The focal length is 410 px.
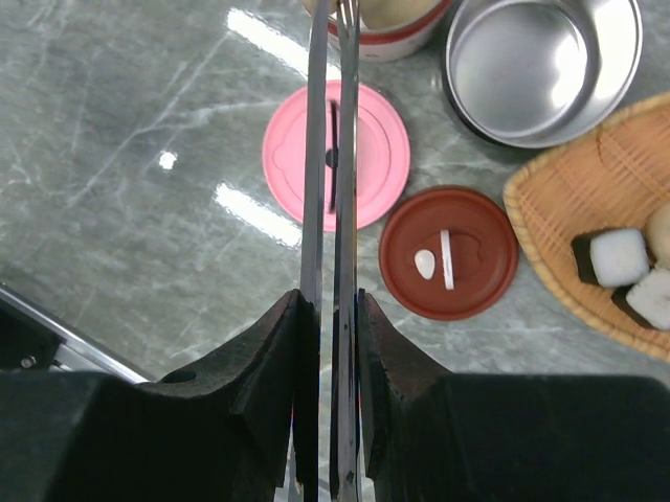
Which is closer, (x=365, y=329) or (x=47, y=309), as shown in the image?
(x=365, y=329)

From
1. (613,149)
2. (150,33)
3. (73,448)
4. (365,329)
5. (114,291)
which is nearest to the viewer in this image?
(73,448)

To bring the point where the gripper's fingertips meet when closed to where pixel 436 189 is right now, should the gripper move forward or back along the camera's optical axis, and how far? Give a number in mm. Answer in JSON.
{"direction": "forward", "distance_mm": 182}

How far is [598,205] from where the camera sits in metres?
0.324

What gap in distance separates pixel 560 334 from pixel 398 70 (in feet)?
0.873

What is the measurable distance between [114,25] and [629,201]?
45.5cm

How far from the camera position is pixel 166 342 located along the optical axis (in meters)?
0.416

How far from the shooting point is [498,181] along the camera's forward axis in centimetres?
34.0

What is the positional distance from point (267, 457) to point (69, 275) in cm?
42.9

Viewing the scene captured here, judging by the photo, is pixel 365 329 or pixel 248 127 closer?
pixel 365 329

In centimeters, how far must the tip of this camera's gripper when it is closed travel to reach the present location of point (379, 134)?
21.2

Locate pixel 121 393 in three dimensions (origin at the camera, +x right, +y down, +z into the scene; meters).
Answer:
(-0.019, 0.012, 0.034)

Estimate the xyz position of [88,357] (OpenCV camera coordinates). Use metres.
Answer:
(-0.268, 0.114, 0.430)

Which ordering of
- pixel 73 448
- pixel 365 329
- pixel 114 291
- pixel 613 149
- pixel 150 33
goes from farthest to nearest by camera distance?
pixel 114 291
pixel 150 33
pixel 613 149
pixel 365 329
pixel 73 448

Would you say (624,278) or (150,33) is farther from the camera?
(150,33)

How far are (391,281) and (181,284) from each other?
0.670ft

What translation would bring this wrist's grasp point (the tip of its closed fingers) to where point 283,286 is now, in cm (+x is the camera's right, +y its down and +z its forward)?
(-5.0, 1.6, 23.6)

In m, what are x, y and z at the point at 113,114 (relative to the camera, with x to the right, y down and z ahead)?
(-0.209, -0.123, 0.372)

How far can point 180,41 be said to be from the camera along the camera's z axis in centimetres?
35.0

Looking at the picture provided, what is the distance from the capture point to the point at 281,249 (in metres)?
0.378

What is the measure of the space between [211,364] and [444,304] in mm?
294

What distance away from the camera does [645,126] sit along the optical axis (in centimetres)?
29.4

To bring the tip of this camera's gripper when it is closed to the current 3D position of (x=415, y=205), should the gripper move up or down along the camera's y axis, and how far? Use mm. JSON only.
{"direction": "up", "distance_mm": 54}

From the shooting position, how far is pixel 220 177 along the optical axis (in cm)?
37.1

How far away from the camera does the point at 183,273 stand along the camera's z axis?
1.302ft

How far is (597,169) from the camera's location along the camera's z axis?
31.3 cm

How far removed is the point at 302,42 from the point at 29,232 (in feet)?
1.082
